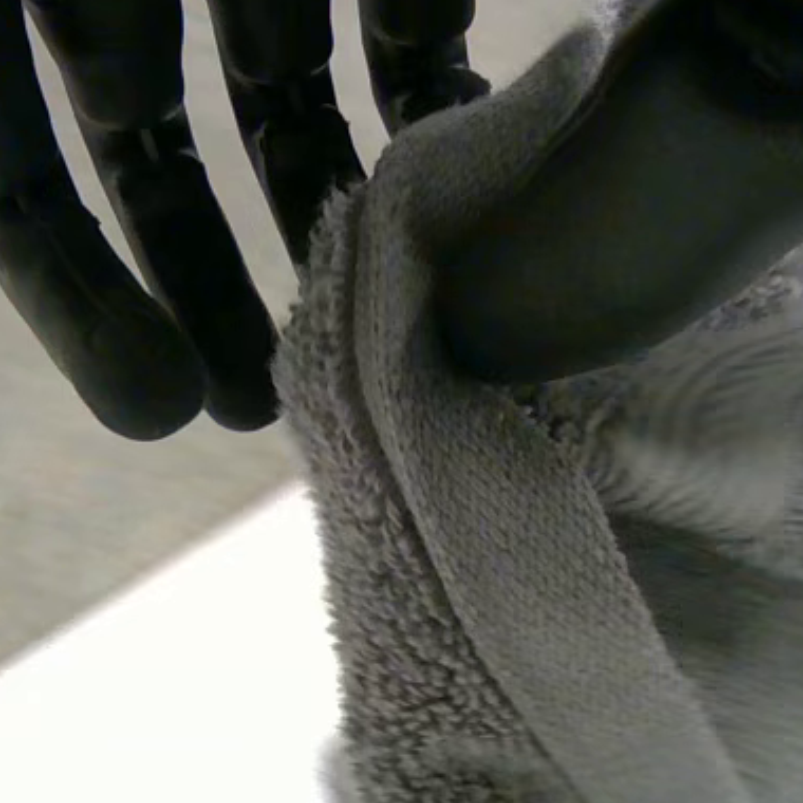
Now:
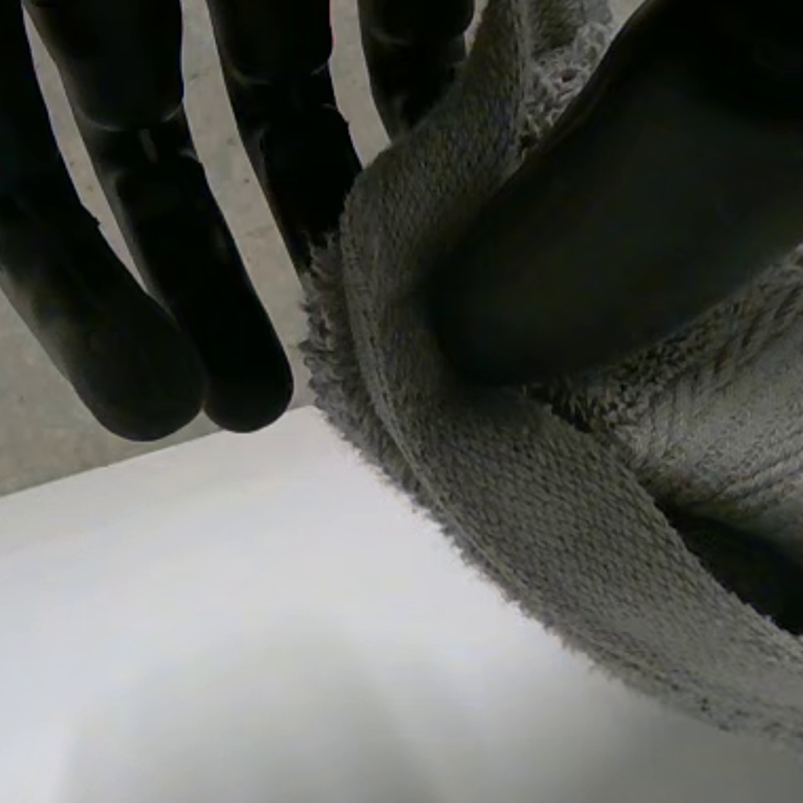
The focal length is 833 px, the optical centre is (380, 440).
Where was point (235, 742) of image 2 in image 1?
out of view
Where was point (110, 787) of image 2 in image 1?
out of view
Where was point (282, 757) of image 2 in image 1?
out of view
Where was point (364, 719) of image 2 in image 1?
out of view
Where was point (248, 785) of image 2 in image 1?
out of view
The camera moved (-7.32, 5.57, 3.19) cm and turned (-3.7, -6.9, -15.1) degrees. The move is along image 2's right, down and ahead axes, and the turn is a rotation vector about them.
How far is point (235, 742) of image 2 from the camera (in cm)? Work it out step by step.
In image 1: out of view, so can't triangulate
Estimated depth ≈ 26.1 cm
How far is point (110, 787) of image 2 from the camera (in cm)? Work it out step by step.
In image 1: out of view, so can't triangulate
Estimated depth ≈ 25.4 cm
